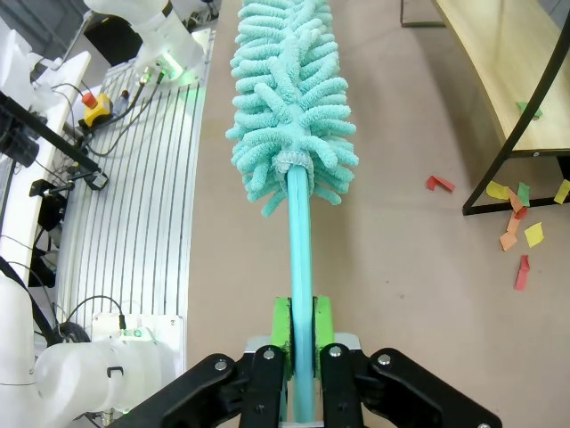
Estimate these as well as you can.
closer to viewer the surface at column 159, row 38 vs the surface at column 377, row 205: the surface at column 377, row 205
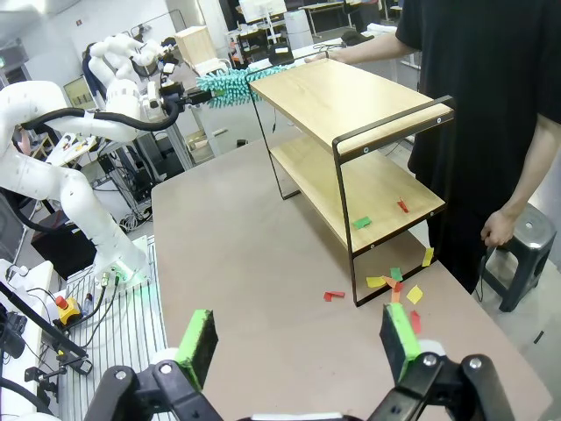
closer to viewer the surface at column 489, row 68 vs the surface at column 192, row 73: the surface at column 489, row 68
